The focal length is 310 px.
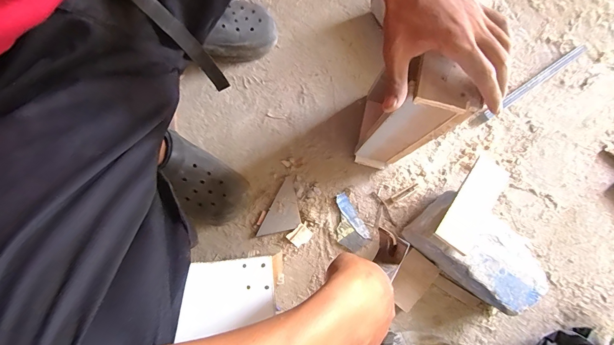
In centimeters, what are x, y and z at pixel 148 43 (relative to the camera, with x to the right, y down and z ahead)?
(-20.1, -16.4, 38.9)

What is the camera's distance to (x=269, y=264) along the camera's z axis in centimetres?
36.4

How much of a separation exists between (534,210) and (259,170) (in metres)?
0.528

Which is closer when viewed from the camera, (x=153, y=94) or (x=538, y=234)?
(x=153, y=94)

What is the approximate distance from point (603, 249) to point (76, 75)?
0.873 m

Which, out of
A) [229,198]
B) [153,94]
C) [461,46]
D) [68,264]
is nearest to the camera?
[68,264]

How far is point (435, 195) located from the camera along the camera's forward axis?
0.585m

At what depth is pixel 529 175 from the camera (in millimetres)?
593

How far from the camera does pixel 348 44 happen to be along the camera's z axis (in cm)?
64.0

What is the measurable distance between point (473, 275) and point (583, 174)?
1.076 ft

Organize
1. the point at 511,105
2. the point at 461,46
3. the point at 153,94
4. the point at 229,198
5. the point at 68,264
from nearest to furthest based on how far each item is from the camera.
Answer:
1. the point at 68,264
2. the point at 461,46
3. the point at 153,94
4. the point at 229,198
5. the point at 511,105

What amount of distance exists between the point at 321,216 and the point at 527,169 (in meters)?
0.412

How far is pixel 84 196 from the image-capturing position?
24.9 centimetres

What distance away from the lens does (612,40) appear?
0.641m

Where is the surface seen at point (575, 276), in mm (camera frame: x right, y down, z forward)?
(489, 189, 558)

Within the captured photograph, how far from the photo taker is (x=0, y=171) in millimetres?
252

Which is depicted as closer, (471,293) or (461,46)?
(461,46)

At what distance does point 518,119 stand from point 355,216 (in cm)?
38.2

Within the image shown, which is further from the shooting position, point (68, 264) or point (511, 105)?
point (511, 105)

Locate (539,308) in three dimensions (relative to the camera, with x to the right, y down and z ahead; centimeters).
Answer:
(41.7, 24.5, 55.0)

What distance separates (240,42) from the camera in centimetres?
57.7

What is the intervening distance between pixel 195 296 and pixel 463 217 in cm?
42.4

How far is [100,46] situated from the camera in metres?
0.334
